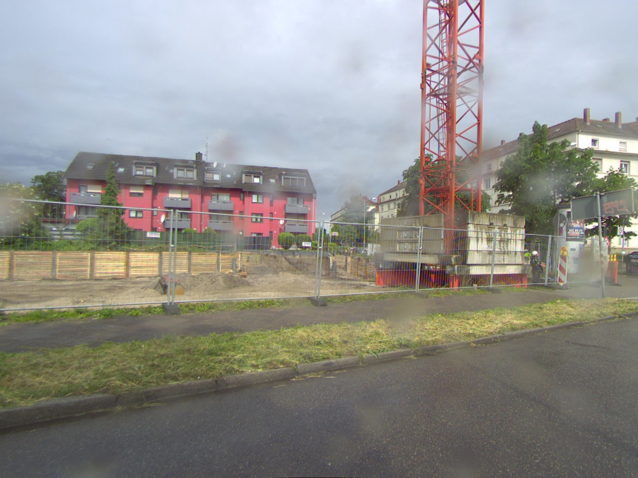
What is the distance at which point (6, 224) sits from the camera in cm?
3492

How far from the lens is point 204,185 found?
57.0 meters

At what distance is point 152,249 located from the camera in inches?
1567

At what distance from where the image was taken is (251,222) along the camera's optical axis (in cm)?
5783

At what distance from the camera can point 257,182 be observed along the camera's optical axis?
5919cm

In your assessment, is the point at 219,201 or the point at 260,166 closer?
the point at 219,201

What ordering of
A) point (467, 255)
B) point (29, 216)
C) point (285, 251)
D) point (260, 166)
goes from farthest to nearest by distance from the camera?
point (260, 166)
point (285, 251)
point (29, 216)
point (467, 255)

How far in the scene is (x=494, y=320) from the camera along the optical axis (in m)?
7.53

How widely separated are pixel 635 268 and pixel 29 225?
168 feet

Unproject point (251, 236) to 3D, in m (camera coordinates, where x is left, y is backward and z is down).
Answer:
(8.26, -47.65, -0.35)

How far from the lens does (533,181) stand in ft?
78.7

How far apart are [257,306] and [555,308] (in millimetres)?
7051

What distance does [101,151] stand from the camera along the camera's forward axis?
5711 centimetres

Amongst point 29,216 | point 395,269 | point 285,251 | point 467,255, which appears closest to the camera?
point 467,255

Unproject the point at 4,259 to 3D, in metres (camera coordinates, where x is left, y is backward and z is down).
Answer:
(26.86, -33.65, 1.72)

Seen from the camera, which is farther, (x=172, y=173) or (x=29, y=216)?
(x=172, y=173)

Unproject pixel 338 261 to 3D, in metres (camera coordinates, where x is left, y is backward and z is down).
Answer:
(-2.61, -52.82, 2.98)

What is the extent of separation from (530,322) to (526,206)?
19568 mm

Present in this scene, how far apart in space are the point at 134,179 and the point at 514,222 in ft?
160

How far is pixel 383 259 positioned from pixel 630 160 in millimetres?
50332

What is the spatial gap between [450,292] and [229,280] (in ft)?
75.1

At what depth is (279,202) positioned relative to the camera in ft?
196

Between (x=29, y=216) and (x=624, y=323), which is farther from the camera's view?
(x=29, y=216)
